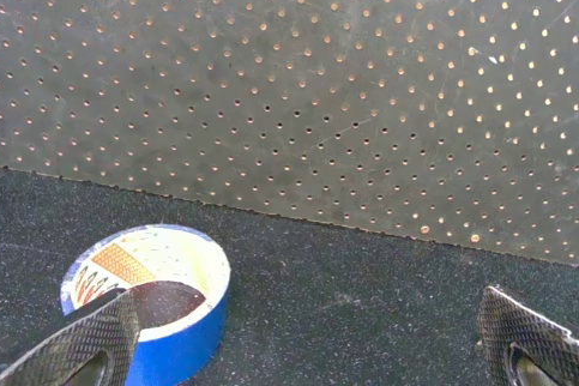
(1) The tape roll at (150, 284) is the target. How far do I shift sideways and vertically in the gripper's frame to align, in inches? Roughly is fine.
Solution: left: 4 and down: 5
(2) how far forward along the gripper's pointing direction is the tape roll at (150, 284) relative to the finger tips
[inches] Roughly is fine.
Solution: 5
